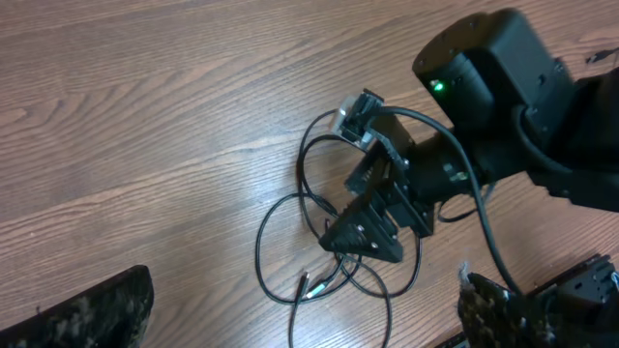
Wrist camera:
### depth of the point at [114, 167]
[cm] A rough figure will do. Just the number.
38

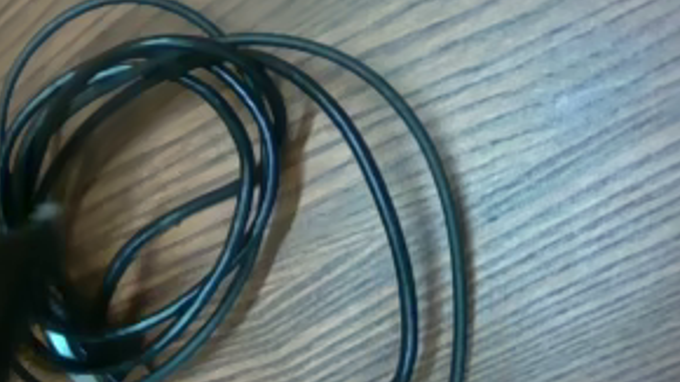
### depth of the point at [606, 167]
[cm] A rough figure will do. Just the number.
24

